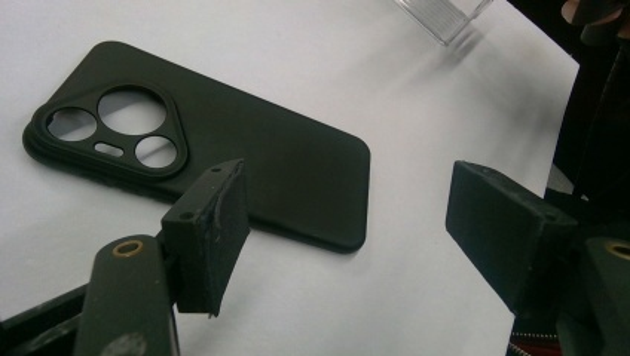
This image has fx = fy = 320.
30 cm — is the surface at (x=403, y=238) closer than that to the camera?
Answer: yes
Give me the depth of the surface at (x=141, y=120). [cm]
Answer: 16.1 cm
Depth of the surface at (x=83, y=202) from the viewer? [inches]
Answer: 5.4 in
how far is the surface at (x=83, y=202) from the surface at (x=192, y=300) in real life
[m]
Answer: 0.098 m
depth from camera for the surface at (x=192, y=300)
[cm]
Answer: 7.3 cm
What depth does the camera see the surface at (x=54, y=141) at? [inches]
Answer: 5.2 in
